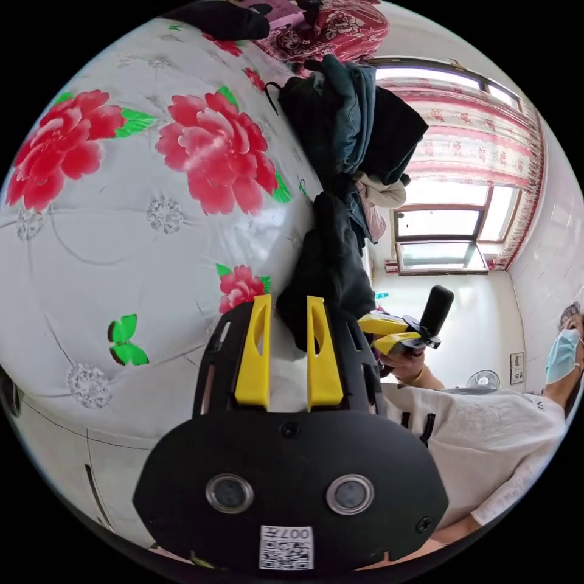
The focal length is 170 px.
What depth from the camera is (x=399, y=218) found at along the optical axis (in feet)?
7.116

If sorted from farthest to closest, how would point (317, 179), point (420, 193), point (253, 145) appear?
point (420, 193)
point (317, 179)
point (253, 145)

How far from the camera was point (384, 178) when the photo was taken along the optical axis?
535 millimetres

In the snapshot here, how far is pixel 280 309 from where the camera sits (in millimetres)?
285

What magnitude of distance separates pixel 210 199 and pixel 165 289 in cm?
11.1

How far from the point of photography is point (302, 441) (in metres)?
0.042

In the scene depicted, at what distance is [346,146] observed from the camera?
0.360 meters

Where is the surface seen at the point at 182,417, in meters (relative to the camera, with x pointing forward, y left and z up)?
(0.118, 0.107, -0.115)

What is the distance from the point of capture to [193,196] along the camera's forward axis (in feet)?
0.466

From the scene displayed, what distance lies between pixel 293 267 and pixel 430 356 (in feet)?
8.893

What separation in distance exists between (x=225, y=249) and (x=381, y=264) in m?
3.166

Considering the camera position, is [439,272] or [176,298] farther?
[439,272]

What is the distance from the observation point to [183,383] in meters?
0.127

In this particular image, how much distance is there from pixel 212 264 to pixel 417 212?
9.621ft

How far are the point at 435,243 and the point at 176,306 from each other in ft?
11.114

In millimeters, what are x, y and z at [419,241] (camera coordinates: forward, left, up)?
(2335, -2114, 929)

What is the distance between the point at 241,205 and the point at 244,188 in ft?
0.097

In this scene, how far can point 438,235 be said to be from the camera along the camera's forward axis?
2145mm

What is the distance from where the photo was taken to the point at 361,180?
57.2 centimetres

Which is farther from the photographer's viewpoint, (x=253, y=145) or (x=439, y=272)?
(x=439, y=272)

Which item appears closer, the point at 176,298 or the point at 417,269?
the point at 176,298

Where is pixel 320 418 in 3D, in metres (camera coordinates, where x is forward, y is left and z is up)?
(0.049, -0.009, -0.041)

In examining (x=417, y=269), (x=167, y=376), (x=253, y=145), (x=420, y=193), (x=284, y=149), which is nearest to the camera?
(x=167, y=376)
